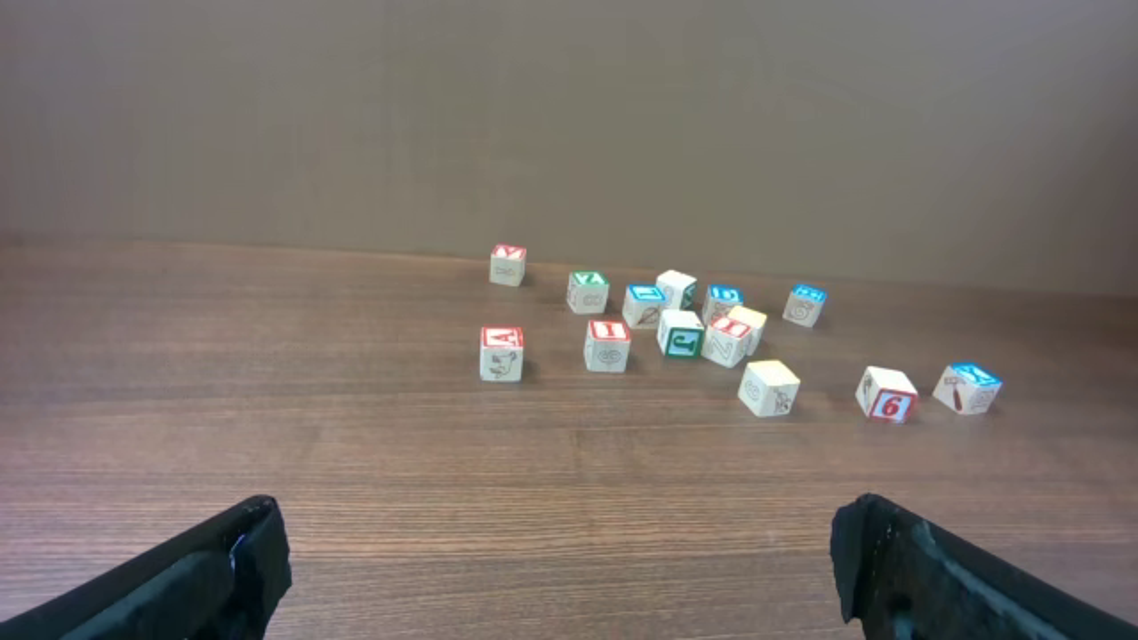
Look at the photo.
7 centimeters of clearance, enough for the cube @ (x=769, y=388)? yes
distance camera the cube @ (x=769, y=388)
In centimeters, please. 41.9
